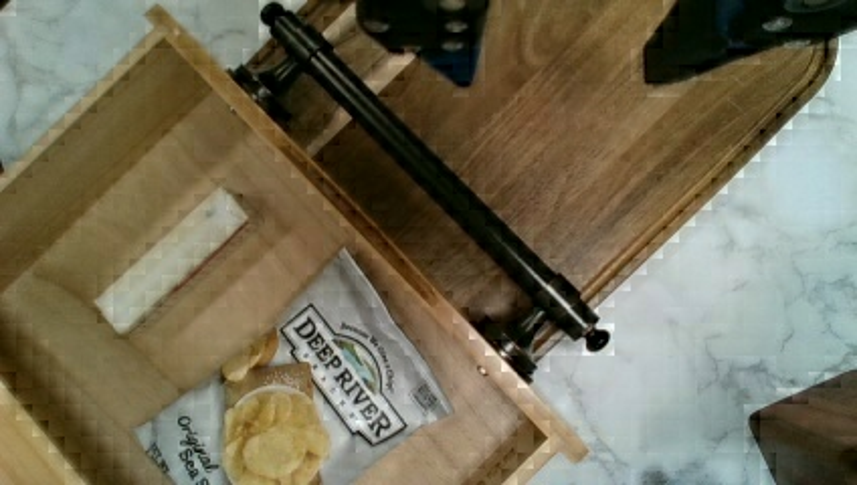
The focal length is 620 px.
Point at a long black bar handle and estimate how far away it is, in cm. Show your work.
Position in the image: (548, 287)
Endpoints: (423, 187), (446, 164)
Apparent size = sqrt((446 - 423)**2 + (187 - 164)**2) = 33 px
Real size ~ 2.0 cm
Distance = focal length * real size / apparent size = 620 * 2.0 / 33 = 37.6 cm
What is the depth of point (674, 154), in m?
0.443
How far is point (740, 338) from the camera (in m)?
0.440
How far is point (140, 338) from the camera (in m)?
0.448
